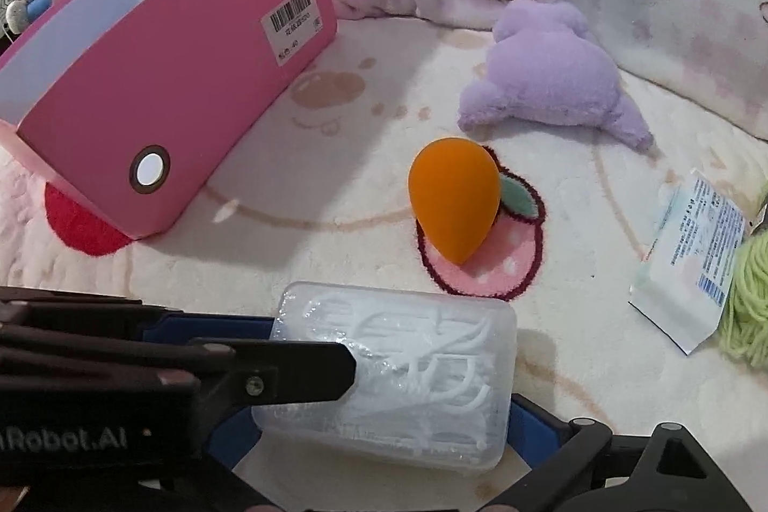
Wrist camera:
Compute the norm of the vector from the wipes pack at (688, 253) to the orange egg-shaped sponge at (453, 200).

0.107 metres

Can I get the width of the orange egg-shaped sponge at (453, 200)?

0.040 metres

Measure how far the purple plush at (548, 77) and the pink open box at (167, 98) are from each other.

0.179 metres

